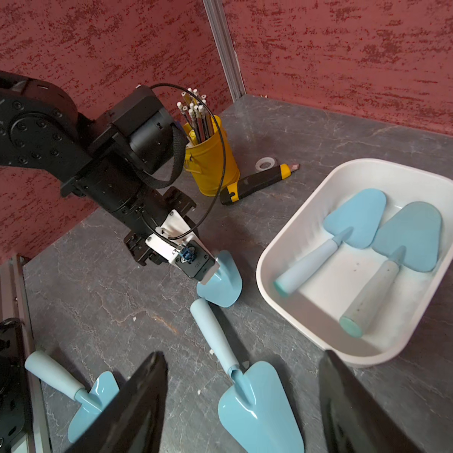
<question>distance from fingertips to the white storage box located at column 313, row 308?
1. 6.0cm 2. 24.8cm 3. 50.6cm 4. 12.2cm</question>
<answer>2</answer>
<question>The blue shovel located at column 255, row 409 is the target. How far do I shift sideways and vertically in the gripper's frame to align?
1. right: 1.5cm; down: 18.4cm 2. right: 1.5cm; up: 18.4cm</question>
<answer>1</answer>
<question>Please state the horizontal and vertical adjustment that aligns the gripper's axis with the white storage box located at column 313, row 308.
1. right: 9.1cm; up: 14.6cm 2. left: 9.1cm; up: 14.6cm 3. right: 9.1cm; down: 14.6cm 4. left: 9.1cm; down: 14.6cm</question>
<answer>3</answer>
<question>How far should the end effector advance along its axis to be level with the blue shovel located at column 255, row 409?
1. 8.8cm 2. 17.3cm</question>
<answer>1</answer>
